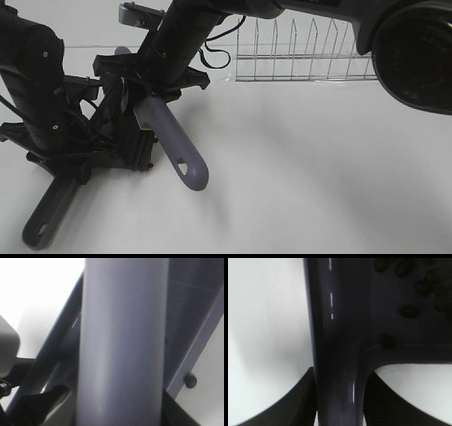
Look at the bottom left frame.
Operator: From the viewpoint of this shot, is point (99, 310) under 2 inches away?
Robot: no
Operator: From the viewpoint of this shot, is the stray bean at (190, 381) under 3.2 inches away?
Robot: no
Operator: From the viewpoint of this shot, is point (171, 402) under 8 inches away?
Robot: yes
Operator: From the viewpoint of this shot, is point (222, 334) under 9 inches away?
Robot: yes
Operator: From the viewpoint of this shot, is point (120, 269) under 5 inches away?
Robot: yes
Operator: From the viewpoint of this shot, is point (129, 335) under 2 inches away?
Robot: no
